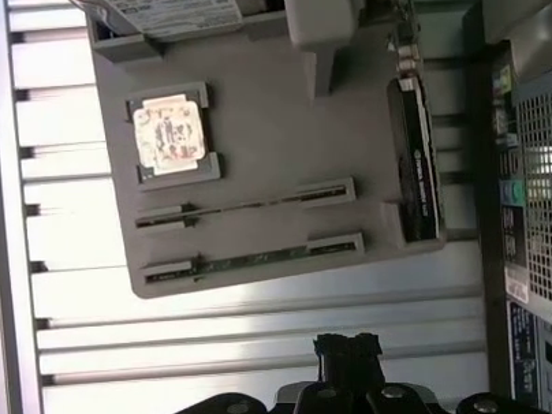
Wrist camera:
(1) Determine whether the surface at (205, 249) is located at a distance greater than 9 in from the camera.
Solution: yes
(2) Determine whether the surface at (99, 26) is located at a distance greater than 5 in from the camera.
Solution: yes
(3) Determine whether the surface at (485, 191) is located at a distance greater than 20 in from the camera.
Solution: no
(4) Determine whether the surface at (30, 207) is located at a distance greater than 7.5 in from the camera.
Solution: yes
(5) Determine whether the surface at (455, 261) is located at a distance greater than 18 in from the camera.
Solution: no
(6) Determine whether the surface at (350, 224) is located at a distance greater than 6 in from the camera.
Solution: yes
